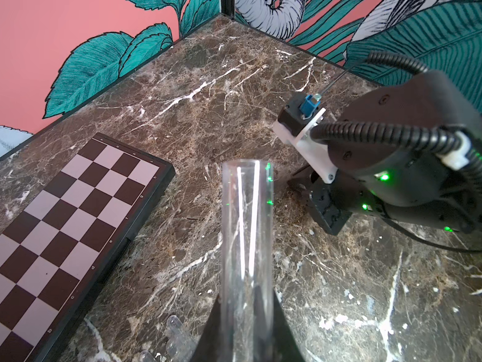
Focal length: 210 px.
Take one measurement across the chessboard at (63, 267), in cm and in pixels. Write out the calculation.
Physical span ≈ 14.6 cm
Edges: (4, 230), (100, 291)
Apparent span = sqrt((100 - 4)^2 + (291 - 230)^2) = 114 px
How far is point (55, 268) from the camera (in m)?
0.246
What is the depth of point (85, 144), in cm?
33.0
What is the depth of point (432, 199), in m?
0.138
